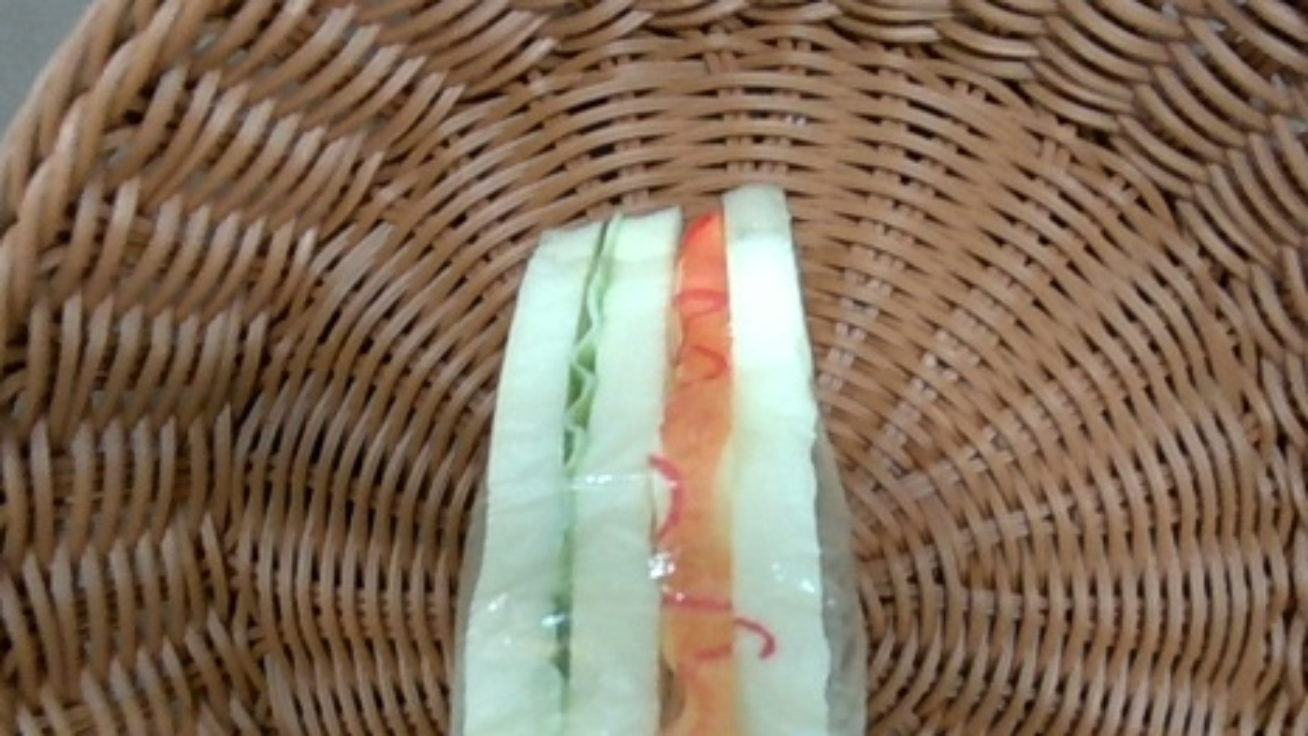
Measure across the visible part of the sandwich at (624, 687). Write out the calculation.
Real size ≈ 5.4 cm
Endpoints: (456, 680), (863, 699)
Apparent size = √((863 − 456)² + (699 − 680)²) = 407 px
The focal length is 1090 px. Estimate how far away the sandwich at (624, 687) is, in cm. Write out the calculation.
Depth = focal length × real size / apparent size = 1090 × 5.4 / 407 = 14.5 cm
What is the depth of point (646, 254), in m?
0.17
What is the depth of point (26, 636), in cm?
19.7
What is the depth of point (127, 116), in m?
0.18
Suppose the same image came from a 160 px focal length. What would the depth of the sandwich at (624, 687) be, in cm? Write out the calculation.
Depth = focal length × real size / apparent size = 160 × 5.4 / 407 = 2.1 cm
